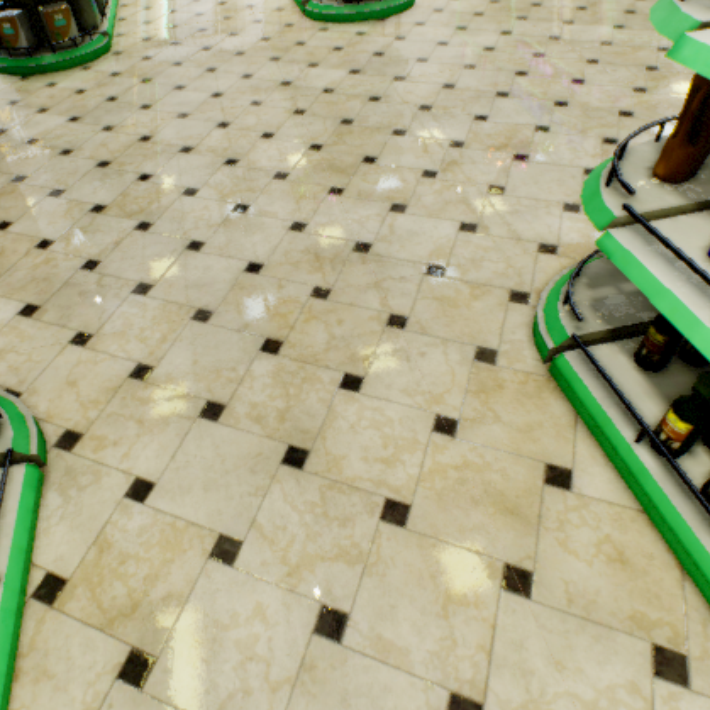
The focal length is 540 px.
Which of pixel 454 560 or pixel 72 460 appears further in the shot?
pixel 72 460

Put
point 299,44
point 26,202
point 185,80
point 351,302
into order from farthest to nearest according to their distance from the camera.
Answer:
point 299,44 > point 185,80 > point 26,202 > point 351,302

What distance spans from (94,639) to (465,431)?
1.53 meters

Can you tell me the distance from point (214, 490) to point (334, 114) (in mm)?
3285

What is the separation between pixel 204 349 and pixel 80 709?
1.47 meters

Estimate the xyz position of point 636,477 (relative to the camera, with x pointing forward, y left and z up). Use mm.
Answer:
(2017, -951, -415)

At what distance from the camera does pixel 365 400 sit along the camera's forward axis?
2.37 m

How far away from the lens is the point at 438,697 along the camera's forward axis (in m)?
1.65

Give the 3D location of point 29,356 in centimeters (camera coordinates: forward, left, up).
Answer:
(254, 163, -1)

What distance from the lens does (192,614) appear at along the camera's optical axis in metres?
1.78

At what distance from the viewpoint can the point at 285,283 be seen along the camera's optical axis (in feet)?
9.46

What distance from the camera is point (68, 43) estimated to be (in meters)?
5.16

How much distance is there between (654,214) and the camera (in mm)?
2004

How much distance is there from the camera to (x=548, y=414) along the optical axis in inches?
91.5

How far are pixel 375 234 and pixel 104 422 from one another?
180 cm

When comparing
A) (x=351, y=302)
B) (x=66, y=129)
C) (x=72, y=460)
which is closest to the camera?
(x=72, y=460)

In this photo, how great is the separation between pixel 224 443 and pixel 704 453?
68.5 inches

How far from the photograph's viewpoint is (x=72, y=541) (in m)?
1.93

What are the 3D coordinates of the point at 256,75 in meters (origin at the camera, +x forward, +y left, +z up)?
(4.85, 0.93, 2.59)

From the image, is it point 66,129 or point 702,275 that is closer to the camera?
point 702,275

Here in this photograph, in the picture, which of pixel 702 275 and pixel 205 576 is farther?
pixel 205 576

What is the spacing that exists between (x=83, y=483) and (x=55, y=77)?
4868 mm

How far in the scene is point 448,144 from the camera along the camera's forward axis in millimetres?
3852
